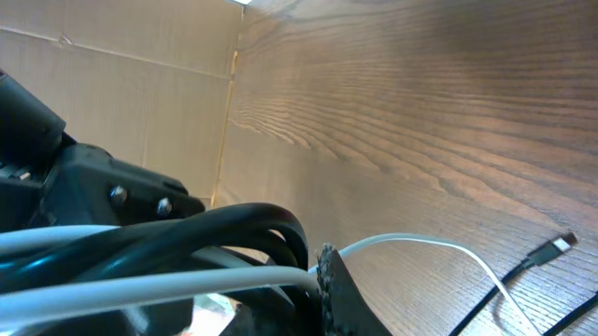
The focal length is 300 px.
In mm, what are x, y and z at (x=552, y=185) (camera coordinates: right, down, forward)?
(184, 13, 215)

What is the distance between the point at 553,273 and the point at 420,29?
10.13 inches

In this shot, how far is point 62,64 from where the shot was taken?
28.29 inches

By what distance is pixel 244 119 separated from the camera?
799 mm

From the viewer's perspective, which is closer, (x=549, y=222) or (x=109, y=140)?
(x=549, y=222)

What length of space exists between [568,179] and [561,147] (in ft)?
0.07

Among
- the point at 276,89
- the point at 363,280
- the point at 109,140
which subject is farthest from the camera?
the point at 109,140

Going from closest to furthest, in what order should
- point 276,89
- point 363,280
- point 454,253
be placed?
point 454,253 < point 363,280 < point 276,89

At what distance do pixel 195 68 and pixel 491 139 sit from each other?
31.59 inches

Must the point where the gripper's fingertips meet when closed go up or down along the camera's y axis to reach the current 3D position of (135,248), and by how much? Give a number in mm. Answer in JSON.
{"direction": "up", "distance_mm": 18}

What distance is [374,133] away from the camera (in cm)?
37.8

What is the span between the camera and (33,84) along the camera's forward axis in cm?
70.4

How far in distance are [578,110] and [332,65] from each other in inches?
12.55

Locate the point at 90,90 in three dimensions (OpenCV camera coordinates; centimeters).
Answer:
(-51.9, -19.3, 75.6)

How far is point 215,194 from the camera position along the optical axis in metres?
0.98

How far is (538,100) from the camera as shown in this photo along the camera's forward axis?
0.745 ft

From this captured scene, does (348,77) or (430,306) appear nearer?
(430,306)

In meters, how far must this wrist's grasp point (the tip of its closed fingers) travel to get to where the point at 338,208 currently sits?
0.34

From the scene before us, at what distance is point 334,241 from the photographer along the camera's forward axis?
0.43 m

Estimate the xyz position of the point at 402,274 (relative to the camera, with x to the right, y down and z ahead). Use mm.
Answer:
(113, 116, 322)

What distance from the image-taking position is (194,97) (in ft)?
2.90

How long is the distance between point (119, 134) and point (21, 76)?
23.2 cm

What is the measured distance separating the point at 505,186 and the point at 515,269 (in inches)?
2.53

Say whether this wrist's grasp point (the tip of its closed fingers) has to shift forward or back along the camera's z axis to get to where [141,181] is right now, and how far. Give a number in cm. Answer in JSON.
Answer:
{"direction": "forward", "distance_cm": 4.6}

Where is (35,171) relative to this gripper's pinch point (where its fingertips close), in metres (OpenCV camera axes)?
(-0.152, -0.032, 0.081)

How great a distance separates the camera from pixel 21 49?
26.84 inches
